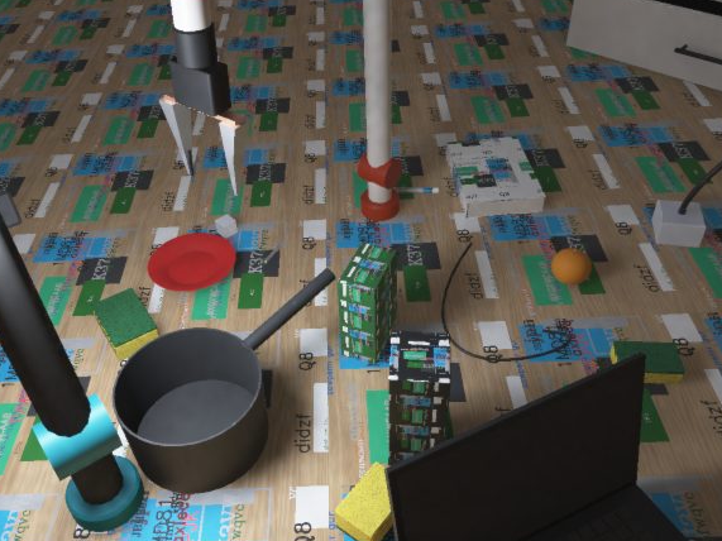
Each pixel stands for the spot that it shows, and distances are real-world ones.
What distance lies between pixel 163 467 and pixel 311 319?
14.49 inches

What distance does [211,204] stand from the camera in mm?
1424

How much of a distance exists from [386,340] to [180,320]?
348 mm

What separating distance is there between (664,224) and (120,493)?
97.8 cm

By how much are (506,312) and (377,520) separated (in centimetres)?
44.5

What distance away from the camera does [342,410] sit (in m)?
1.044

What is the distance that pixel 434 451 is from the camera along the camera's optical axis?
747 mm

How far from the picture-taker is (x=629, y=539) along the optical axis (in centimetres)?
88.5

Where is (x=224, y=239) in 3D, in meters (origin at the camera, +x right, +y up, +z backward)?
(-0.254, 0.057, -1.310)

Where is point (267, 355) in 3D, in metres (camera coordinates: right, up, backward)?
(-0.149, -0.135, -1.124)

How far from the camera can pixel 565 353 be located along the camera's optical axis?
1118 mm

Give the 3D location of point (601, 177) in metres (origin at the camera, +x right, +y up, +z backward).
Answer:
(0.474, 0.184, -1.455)

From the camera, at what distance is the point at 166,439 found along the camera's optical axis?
3.298 ft

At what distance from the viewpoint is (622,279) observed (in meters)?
1.236

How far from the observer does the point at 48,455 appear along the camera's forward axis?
793mm

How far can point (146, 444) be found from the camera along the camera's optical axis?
0.876 metres
